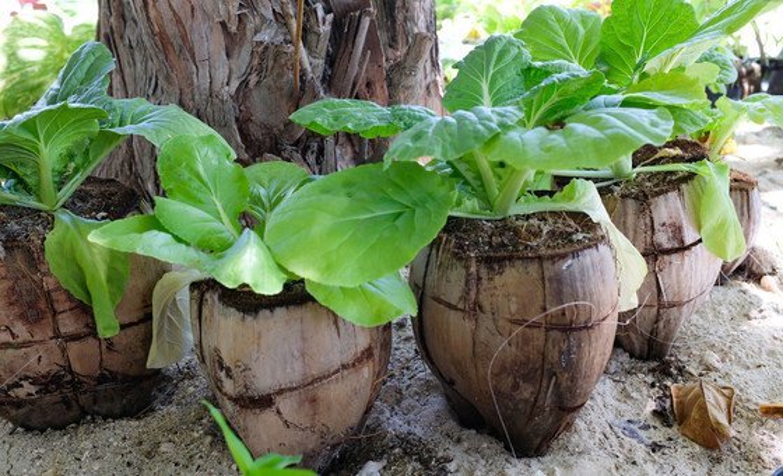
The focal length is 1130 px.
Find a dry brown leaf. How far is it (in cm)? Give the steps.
Location: (704, 412)
Edges: (677, 384), (724, 441)
Size in the image = √((724 − 677)² + (441 − 384)²) = 74 px
True size ≈ 7.3 cm
Distance = focal length × true size ÷ size in the image = 1130 × 7.3 ÷ 74 = 111.5 cm
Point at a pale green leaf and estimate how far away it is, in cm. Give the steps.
Location: (358, 223)
Edges: (271, 249), (452, 193)
Size in the image = √((452 − 271)² + (249 − 193)²) = 189 px
True size ≈ 15.7 cm
Distance = focal length × true size ÷ size in the image = 1130 × 15.7 ÷ 189 = 93.9 cm
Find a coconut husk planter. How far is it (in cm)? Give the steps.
Location: (518, 322)
Edges: (518, 219), (518, 454)
Size in the image = 454 − 219 = 235 px
True size ≈ 20.3 cm
Distance = focal length × true size ÷ size in the image = 1130 × 20.3 ÷ 235 = 97.6 cm
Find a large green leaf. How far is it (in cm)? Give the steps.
Location: (582, 139)
Edges: (487, 156), (671, 123)
Size in the image = √((671 − 487)² + (156 − 123)²) = 187 px
True size ≈ 14.8 cm
Distance = focal length × true size ÷ size in the image = 1130 × 14.8 ÷ 187 = 89.4 cm
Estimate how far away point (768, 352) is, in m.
1.25
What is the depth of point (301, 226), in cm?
94.0
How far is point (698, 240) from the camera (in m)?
1.14
